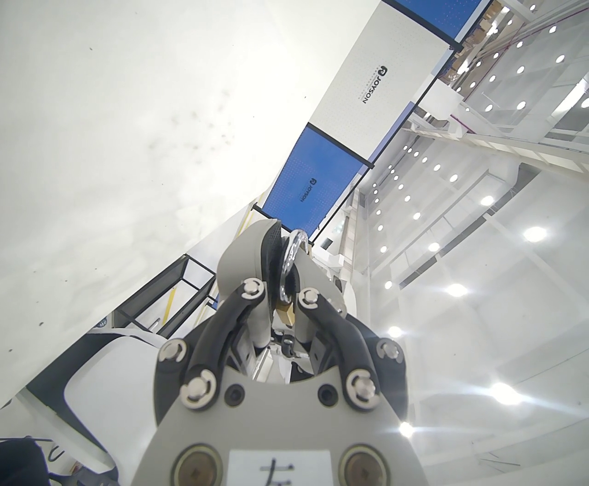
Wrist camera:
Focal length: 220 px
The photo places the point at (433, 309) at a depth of 8.50m.
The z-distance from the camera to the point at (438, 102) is 9.06m.
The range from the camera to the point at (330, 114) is 2.72m.
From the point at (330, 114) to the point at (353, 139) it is 0.42m.
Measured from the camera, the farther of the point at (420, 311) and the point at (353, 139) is the point at (420, 311).
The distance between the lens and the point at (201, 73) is 0.15m.
